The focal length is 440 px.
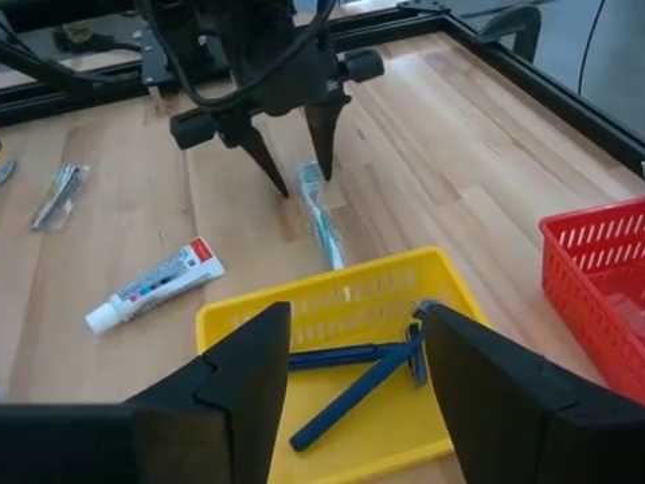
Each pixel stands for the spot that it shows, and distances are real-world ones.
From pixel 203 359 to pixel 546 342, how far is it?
0.27 m

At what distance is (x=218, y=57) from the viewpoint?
579mm

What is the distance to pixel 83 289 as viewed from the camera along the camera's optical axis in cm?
34.9

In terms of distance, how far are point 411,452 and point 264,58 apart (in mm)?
269

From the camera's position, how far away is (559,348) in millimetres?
276

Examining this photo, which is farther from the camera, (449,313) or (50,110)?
(50,110)

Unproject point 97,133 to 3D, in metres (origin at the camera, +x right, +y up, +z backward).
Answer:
(-0.268, 0.129, -0.519)

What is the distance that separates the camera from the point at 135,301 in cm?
31.1

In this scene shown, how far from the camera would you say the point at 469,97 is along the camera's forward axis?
49.7 centimetres

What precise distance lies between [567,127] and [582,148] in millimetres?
38

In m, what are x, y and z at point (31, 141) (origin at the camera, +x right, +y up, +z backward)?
(-0.348, 0.120, -0.521)

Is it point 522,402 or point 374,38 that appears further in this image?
point 374,38

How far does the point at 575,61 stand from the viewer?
7.516 ft

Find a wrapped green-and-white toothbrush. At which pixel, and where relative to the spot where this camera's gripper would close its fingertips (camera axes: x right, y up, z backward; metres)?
(323,230), offset (-0.011, 0.028, -0.256)

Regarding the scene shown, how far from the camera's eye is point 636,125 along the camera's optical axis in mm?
1847

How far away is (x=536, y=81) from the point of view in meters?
0.48

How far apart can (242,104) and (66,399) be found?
24.3 cm
